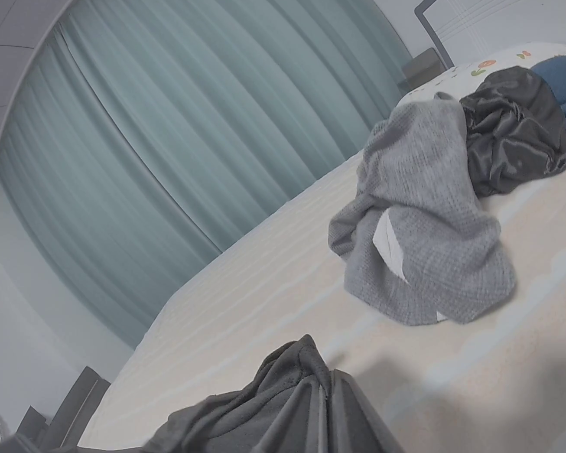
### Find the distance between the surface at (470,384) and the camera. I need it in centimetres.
The surface at (470,384) sits about 7.3 cm away.

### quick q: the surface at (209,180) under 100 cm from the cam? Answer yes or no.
no

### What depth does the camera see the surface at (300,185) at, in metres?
It's 1.383 m away.

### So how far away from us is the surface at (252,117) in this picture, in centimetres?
Around 130.7 cm.

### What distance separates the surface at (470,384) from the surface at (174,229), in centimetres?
~174.0 cm

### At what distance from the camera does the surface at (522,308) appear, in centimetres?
8.1 cm.

